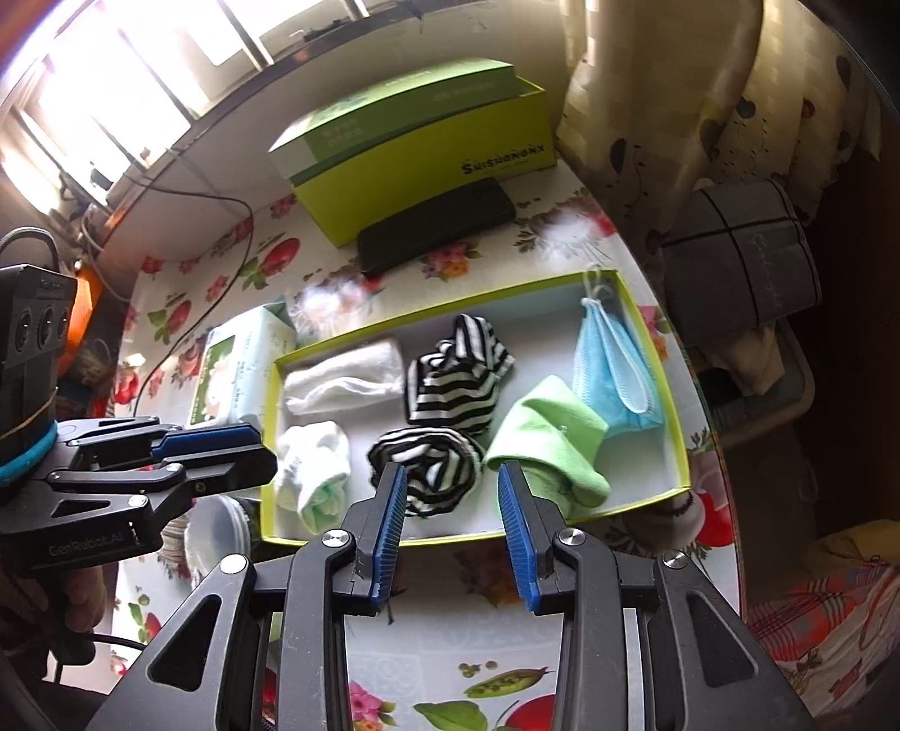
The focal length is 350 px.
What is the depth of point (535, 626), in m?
0.170
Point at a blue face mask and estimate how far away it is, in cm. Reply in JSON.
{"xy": [613, 371], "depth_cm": 18.6}
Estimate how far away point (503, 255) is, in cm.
28.8
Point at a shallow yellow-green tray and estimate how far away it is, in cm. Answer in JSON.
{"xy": [681, 450], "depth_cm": 15.7}
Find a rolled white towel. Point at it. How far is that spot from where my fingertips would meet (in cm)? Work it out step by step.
Where the fingertips would meet: at (452, 477), depth: about 12.9 cm
Rolled white towel: at (343, 377), depth: about 25.2 cm
Forward = object depth - fingertip depth = 25.2 - 12.9 = 12.3 cm
Right of the fingertips: about -8.1 cm
Down from the fingertips: about -4.0 cm
Straight-line distance = sqrt(forward^2 + right^2 + down^2) = sqrt(12.3^2 + (-8.1)^2 + (-4.0)^2) = 15.3 cm
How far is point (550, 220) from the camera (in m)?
0.290
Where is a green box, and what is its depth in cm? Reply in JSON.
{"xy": [428, 147], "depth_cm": 28.2}
